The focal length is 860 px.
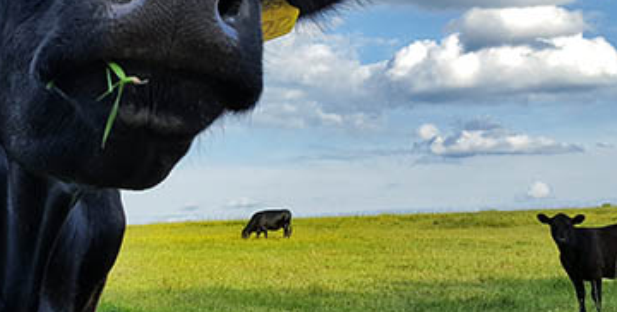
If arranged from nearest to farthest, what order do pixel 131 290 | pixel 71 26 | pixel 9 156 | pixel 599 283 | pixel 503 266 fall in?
pixel 71 26
pixel 9 156
pixel 599 283
pixel 131 290
pixel 503 266

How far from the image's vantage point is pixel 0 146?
3.02 metres

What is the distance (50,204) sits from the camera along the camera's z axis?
123 inches

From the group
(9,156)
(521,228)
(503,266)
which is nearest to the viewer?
(9,156)

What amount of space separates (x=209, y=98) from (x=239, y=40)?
0.57 ft

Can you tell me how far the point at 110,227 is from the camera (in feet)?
12.6

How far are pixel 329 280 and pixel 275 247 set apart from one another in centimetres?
1317

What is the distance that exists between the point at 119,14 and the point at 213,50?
9.9 inches

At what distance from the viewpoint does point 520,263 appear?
76.7ft

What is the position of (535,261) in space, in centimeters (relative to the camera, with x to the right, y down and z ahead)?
(614, 284, 2401)

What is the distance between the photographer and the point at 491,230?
41.8 m

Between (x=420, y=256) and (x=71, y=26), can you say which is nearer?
(x=71, y=26)

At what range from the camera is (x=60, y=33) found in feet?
7.31

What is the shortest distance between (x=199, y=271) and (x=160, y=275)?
1.40 metres

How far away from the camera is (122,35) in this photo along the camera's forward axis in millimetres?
2097

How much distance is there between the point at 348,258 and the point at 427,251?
349 centimetres

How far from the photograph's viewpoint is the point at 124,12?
211 cm

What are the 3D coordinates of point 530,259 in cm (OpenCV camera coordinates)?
(616, 286, 2461)

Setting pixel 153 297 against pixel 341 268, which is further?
pixel 341 268

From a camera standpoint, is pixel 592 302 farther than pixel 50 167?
Yes

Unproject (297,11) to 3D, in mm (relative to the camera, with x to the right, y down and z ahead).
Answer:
(-51, -662, 3905)

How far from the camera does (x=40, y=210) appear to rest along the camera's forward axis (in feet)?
10.3

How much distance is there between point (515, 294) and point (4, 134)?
14.6 m
